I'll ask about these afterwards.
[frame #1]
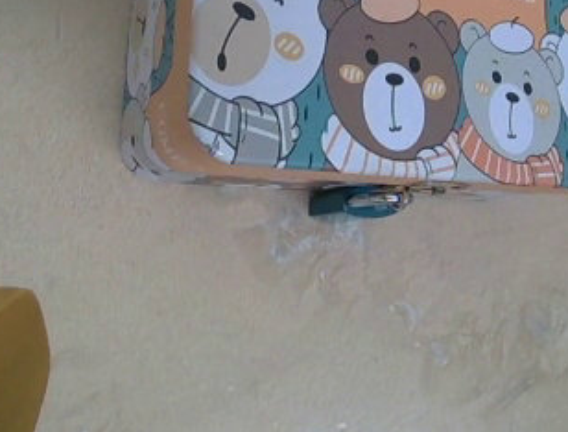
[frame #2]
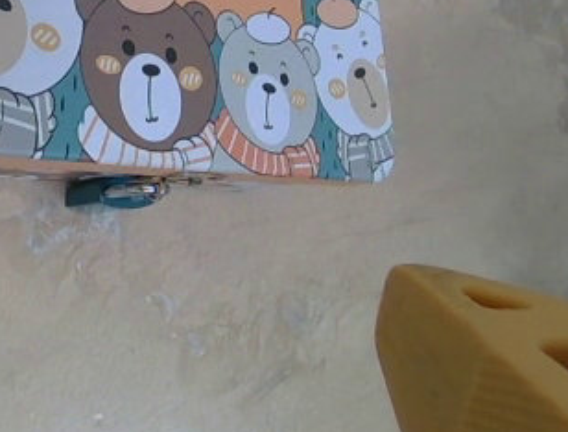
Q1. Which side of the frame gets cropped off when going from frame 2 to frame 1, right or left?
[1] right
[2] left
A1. 1

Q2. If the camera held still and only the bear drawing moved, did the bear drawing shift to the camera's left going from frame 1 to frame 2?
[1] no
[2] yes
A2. 2

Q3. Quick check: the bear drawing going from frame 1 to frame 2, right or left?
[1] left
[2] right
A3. 1

